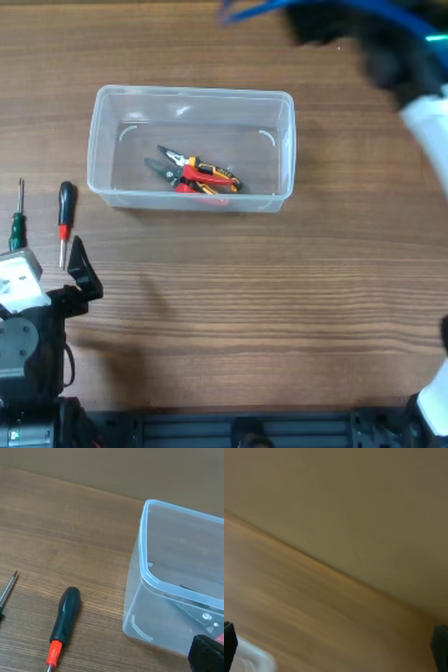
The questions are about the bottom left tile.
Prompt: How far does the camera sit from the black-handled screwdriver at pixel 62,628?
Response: Looks like 23.3 centimetres.

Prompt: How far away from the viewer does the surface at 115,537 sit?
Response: The surface at 115,537 sits about 42.6 centimetres away.

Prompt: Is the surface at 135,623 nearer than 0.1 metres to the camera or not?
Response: no

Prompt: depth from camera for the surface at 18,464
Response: Around 56.3 centimetres.

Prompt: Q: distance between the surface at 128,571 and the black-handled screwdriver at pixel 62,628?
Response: Approximately 15.7 centimetres.

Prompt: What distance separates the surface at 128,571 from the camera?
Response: About 36.0 centimetres from the camera.

